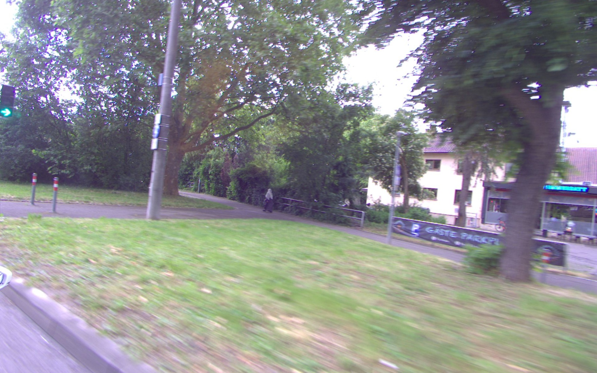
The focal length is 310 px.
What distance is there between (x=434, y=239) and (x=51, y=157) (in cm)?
1925

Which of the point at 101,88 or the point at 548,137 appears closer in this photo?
the point at 548,137

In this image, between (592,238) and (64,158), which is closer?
(64,158)

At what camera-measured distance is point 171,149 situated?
61.4 ft

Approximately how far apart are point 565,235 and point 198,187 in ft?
109

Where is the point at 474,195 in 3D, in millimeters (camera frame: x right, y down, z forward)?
(15925, 107, 27907)

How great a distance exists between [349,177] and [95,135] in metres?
14.8

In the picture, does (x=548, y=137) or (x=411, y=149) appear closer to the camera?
(x=548, y=137)

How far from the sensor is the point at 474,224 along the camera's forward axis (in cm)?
2788

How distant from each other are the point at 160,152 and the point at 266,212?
11.0 metres

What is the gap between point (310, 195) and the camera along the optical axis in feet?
67.7

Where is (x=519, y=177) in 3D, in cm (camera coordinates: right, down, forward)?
(503, -38, 702)

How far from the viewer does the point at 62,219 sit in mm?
7221

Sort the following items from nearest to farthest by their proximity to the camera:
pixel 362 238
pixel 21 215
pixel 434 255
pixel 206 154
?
pixel 21 215 → pixel 434 255 → pixel 362 238 → pixel 206 154

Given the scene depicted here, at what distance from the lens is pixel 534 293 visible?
228 inches

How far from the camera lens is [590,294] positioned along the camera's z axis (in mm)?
7268

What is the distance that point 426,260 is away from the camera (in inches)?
335

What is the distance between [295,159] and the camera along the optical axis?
20587mm

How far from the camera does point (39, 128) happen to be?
17.3 metres

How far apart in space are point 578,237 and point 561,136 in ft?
67.5

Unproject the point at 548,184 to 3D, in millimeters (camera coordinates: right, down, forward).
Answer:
(5626, -218, 6927)

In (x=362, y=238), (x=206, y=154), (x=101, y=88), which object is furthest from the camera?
(x=206, y=154)

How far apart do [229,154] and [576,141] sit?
101ft
